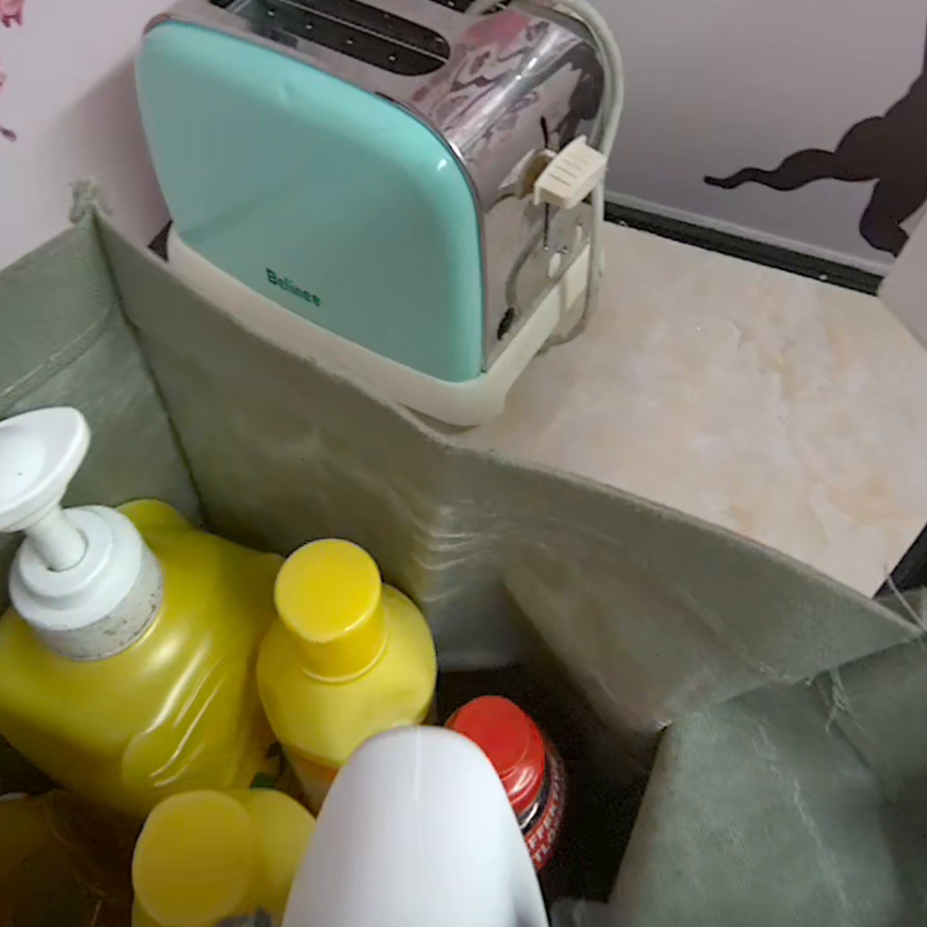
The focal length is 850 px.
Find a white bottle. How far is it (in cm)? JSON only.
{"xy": [416, 902], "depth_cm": 8.3}
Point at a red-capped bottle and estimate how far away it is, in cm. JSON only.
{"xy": [526, 748], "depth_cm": 23.9}
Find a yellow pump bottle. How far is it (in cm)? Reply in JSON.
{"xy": [112, 685], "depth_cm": 22.5}
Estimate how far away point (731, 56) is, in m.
0.60
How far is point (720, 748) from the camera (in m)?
0.20
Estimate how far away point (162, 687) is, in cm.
22.8
